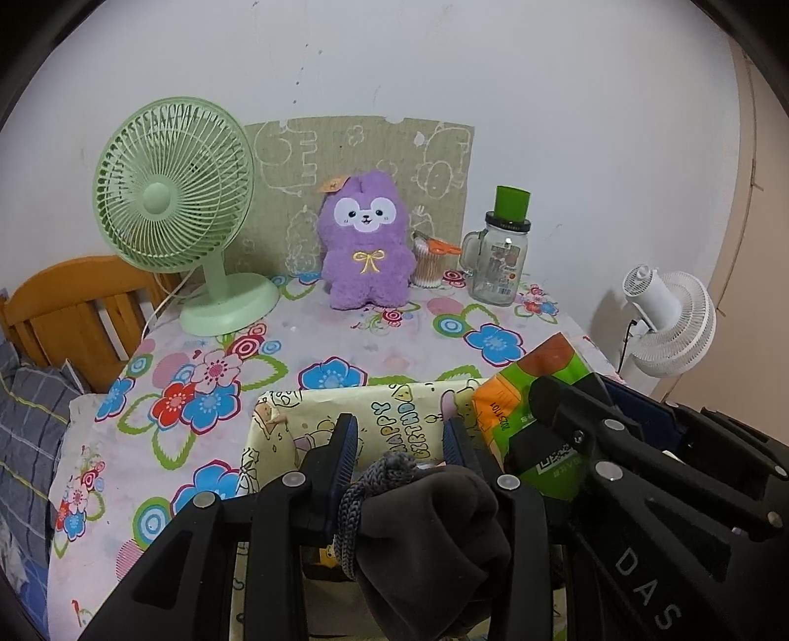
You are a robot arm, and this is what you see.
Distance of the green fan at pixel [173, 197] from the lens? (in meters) Somewhere near 0.221 m.
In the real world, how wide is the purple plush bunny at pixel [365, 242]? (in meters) My estimate is 0.140 m.
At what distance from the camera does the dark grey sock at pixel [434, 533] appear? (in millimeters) Close to 61 mm.
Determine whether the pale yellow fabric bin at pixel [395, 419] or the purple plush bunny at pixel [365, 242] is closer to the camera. The pale yellow fabric bin is closer.
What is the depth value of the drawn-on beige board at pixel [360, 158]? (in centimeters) About 43.0 cm.
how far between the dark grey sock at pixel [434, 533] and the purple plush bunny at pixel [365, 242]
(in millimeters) Somewhere around 393 mm.
